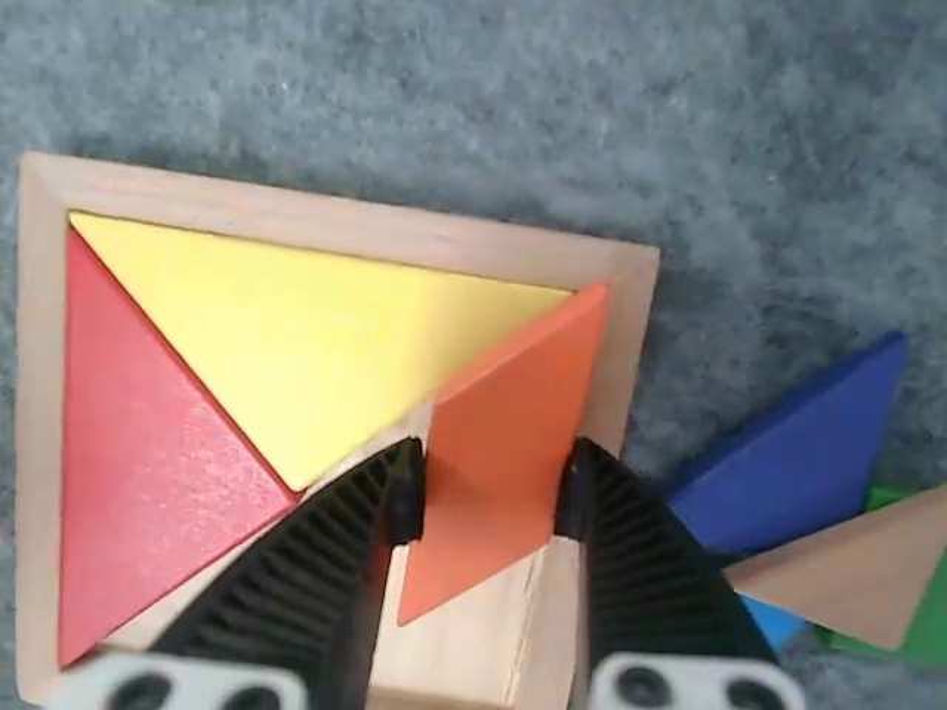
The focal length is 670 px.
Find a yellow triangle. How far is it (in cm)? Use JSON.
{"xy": [296, 332], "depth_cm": 13.5}
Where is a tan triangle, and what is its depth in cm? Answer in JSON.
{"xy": [866, 571], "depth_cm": 13.3}
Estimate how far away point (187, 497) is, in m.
0.143
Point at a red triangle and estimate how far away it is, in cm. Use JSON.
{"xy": [141, 472], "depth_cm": 14.3}
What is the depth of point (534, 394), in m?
0.120
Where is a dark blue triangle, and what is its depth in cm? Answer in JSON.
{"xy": [799, 437], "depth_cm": 13.2}
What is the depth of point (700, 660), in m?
0.077
